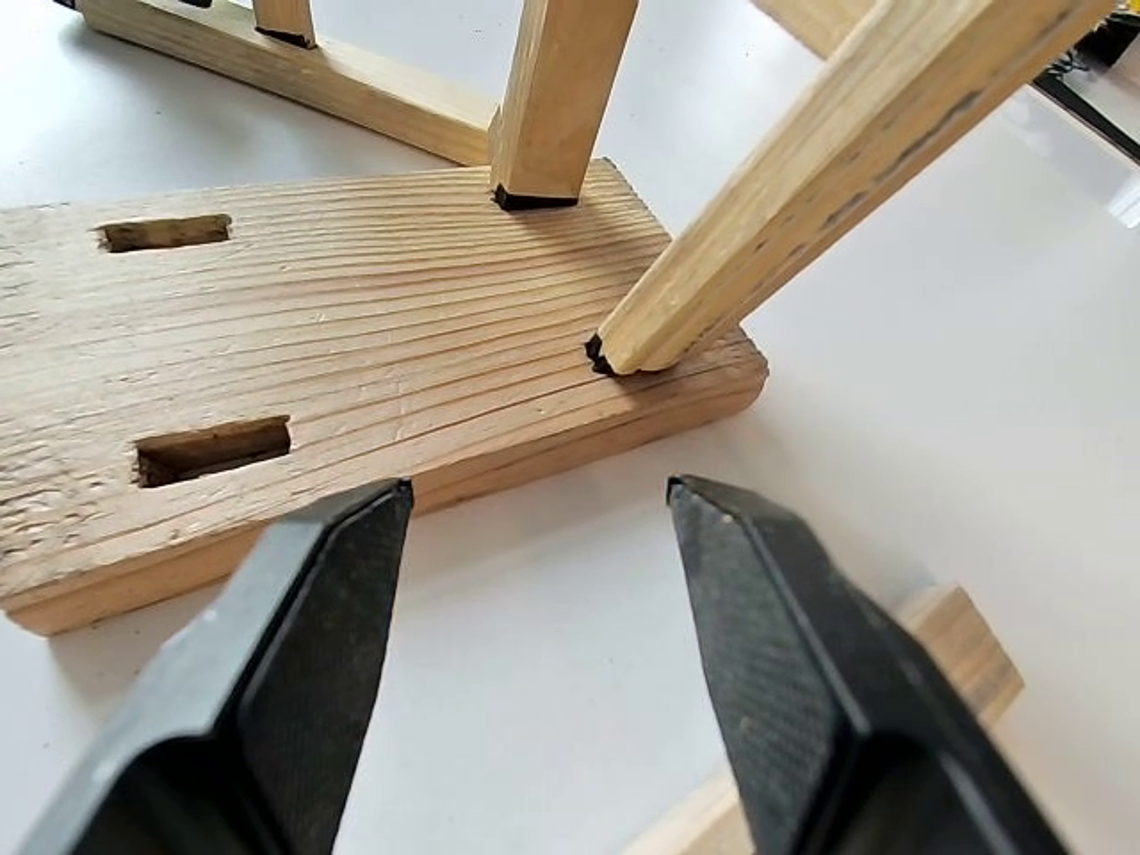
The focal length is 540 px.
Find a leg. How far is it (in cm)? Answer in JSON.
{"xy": [920, 70], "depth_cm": 8.9}
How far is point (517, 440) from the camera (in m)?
0.148
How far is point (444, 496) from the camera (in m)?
0.153
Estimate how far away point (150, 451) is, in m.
0.125
